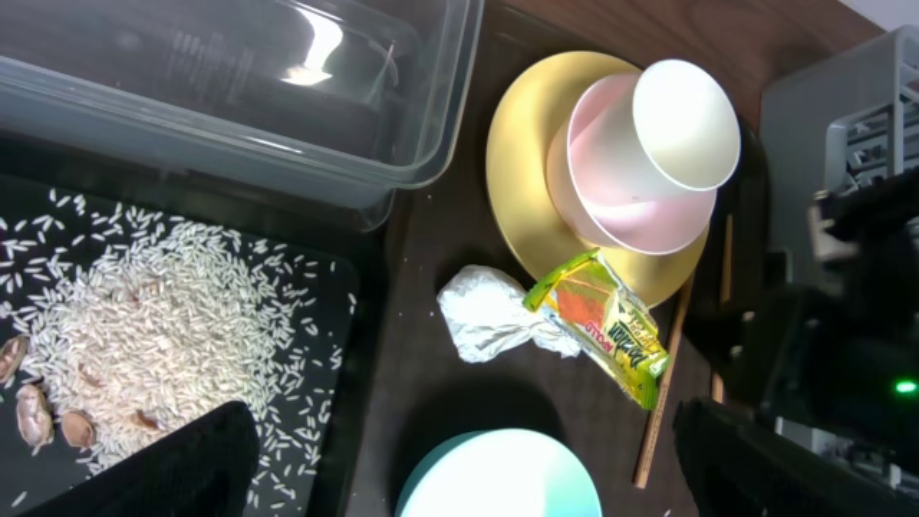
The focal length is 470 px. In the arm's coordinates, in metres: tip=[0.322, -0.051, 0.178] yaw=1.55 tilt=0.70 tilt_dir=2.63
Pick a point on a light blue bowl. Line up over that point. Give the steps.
Light blue bowl: at (503, 473)
Where the gripper would land: (340, 363)
Offset right in the image ≈ 0.094 m
Offset up in the image ≈ -0.064 m
Image right, in the arm's axes = (cos(yaw), sin(yaw)) = (cos(1.55), sin(1.55)) = (0.021, 1.000)
Image up, in the arm's axes = (-sin(yaw), cos(yaw)) = (-1.000, 0.021)
Move = offset right × image right + offset up × image up = 0.094 × (0.021, 1.000) + (-0.064) × (-1.000, 0.021) = (0.066, 0.093) m
Goal = tip + move = (0.322, -0.051) + (0.066, 0.093) = (0.388, 0.042) m
Distance to move = √(0.066² + 0.093²) = 0.114 m
Lined up already (within 0.02 m)? 0.114 ≥ 0.02, so no
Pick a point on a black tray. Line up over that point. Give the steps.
Black tray: at (39, 165)
Where the gripper would land: (340, 363)
Offset right in the image ≈ -0.146 m
Offset up in the image ≈ 0.094 m
Image right, in the arm's axes = (cos(yaw), sin(yaw)) = (cos(1.55), sin(1.55)) = (0.021, 1.000)
Image up, in the arm's axes = (-sin(yaw), cos(yaw)) = (-1.000, 0.021)
Move = offset right × image right + offset up × image up = -0.146 × (0.021, 1.000) + 0.094 × (-1.000, 0.021) = (-0.097, -0.144) m
Goal = tip + move = (0.322, -0.051) + (-0.097, -0.144) = (0.225, -0.195) m
Distance to move = √((-0.097)² + (-0.144)²) = 0.174 m
Lined up already (within 0.02 m)? 0.174 ≥ 0.02, so no
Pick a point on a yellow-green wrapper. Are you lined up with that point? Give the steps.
Yellow-green wrapper: at (582, 296)
Where the gripper would land: (340, 363)
Offset right in the image ≈ 0.133 m
Offset up in the image ≈ 0.040 m
Image right, in the arm's axes = (cos(yaw), sin(yaw)) = (cos(1.55), sin(1.55)) = (0.021, 1.000)
Image up, in the arm's axes = (-sin(yaw), cos(yaw)) = (-1.000, 0.021)
Move = offset right × image right + offset up × image up = 0.133 × (0.021, 1.000) + 0.040 × (-1.000, 0.021) = (-0.037, 0.134) m
Goal = tip + move = (0.322, -0.051) + (-0.037, 0.134) = (0.285, 0.083) m
Distance to move = √((-0.037)² + 0.134²) = 0.139 m
Lined up (within 0.02 m)? 0.139 ≥ 0.02, so no
